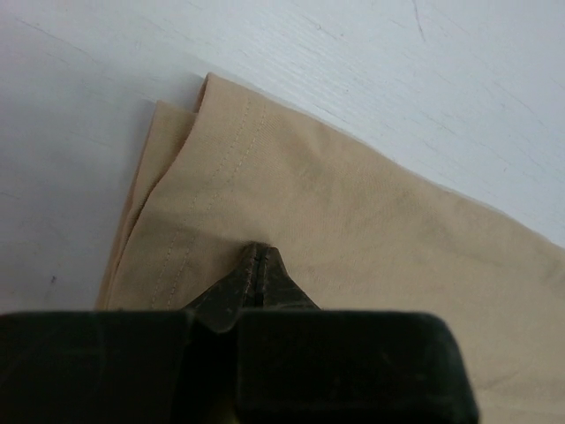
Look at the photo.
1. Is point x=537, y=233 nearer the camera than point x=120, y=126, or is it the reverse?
point x=120, y=126
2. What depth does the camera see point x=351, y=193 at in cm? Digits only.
15.9
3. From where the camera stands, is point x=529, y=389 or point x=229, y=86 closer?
point x=229, y=86
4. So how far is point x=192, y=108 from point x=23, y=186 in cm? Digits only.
6.7
